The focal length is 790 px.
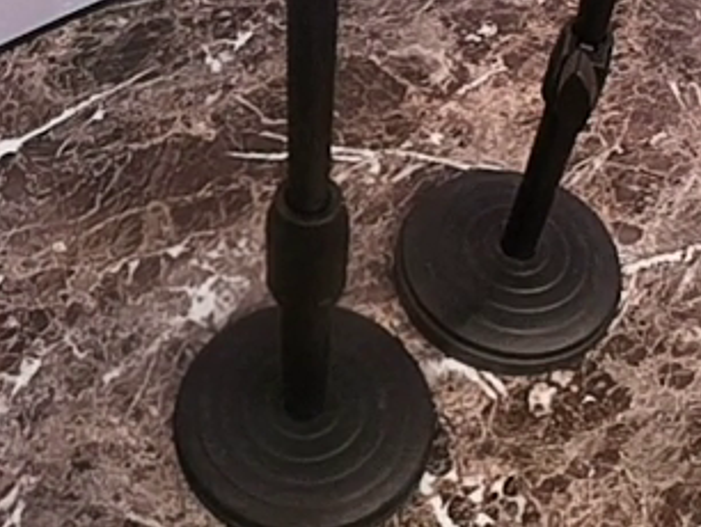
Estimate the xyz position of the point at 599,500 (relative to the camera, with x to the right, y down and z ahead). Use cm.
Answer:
(10.7, 10.1, 31.5)

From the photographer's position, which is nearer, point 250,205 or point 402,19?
point 250,205

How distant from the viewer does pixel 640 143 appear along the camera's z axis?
437mm

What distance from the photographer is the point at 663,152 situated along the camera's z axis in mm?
435

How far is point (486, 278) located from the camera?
355 millimetres

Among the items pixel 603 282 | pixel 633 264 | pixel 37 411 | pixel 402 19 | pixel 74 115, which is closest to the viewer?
pixel 37 411

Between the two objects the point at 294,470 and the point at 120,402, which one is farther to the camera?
the point at 120,402

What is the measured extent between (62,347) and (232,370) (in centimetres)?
8.5

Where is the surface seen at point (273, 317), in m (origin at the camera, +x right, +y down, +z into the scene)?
(-0.033, 0.024, 0.342)

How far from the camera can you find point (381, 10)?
497mm

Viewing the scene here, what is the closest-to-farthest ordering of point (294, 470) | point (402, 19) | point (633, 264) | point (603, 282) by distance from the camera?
point (294, 470) → point (603, 282) → point (633, 264) → point (402, 19)

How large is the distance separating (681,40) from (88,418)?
443 millimetres

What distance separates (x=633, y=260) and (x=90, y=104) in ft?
1.037

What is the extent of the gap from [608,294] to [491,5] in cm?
23.9

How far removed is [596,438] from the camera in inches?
13.07

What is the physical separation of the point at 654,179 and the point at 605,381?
13.6 cm

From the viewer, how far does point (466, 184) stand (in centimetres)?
39.1

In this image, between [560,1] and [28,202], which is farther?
[560,1]

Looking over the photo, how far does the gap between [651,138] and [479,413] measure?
210 millimetres

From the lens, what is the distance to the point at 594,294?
35.7 centimetres

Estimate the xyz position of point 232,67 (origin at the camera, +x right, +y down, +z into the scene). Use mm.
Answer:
(-70, -117, 458)

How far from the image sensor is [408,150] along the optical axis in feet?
1.399

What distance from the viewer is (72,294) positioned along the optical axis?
0.363 m
